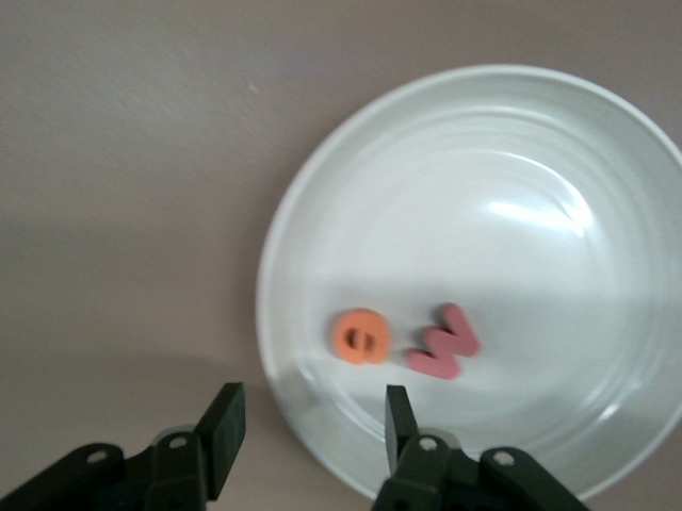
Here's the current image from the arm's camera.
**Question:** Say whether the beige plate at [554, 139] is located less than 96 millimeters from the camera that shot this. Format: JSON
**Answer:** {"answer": false}

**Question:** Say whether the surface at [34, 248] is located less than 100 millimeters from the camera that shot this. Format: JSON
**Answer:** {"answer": false}

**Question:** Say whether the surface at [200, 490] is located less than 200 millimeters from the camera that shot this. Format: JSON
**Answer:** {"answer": true}

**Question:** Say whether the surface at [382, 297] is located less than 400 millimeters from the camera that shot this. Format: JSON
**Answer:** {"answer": true}

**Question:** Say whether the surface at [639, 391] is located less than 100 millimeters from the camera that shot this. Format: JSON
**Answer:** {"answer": false}

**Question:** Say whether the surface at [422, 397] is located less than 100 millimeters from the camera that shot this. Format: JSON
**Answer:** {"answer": false}

